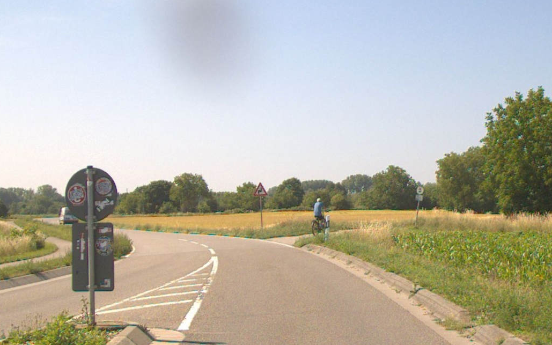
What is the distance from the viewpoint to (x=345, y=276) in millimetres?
18241

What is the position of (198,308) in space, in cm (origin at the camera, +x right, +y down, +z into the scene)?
(-112, 191, 1283)

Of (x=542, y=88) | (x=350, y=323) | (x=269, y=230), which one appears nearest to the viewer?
(x=350, y=323)

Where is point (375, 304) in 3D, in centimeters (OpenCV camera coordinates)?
(153, 194, 1326)

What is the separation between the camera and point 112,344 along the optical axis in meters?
8.63

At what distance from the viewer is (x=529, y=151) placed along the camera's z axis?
221 ft

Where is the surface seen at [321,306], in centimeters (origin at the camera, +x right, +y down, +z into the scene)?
(67, 191, 1290)

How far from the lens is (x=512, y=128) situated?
6754 centimetres

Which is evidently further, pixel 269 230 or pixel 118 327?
pixel 269 230

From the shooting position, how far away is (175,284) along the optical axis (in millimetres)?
17128

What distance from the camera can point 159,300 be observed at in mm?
14100

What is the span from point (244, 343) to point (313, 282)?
757cm

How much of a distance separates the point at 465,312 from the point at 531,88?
62481 mm

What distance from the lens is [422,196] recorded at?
48.3 metres

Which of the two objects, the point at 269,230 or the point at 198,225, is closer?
the point at 269,230

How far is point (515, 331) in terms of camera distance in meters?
9.08

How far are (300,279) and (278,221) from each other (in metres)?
33.8

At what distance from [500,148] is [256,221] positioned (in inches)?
1171

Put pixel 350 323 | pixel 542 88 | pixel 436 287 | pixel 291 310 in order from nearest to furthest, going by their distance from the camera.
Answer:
pixel 350 323 → pixel 291 310 → pixel 436 287 → pixel 542 88

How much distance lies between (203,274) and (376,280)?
4315 mm

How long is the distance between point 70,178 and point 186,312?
121 inches

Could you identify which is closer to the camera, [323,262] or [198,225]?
[323,262]

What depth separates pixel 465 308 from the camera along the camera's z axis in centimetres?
1124
